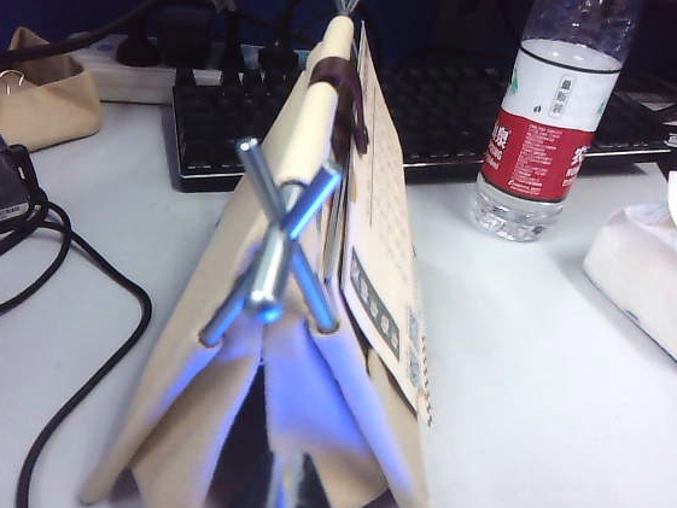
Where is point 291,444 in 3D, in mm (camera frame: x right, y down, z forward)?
(-15, 59, 171)

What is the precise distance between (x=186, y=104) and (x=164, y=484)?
1.026 ft

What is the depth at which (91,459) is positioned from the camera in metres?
0.23

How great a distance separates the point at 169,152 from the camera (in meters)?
0.44

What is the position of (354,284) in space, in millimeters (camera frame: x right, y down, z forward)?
(5, 9, 172)

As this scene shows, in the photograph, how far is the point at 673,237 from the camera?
0.32m

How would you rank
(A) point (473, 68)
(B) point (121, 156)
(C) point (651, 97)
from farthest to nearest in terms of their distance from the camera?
(C) point (651, 97), (A) point (473, 68), (B) point (121, 156)

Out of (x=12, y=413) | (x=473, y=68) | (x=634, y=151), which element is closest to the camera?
(x=12, y=413)

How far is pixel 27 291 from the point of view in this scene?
0.30m

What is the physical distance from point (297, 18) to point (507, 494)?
19.32 inches

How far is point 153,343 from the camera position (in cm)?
28.4

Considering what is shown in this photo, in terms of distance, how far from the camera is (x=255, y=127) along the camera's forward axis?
414 mm

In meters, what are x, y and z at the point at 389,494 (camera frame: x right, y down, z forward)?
(0.021, 0.100, 0.232)

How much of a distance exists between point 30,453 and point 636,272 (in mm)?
334

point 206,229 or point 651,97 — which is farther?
point 651,97

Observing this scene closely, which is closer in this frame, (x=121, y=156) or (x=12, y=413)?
(x=12, y=413)

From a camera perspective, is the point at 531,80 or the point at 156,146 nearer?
the point at 531,80

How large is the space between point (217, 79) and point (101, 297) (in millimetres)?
238

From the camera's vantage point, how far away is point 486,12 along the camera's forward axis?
54.2 centimetres

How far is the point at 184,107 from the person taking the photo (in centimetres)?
42.5

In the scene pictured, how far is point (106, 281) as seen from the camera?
0.32 metres

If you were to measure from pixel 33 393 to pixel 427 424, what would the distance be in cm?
18.2

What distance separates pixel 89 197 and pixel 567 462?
333mm
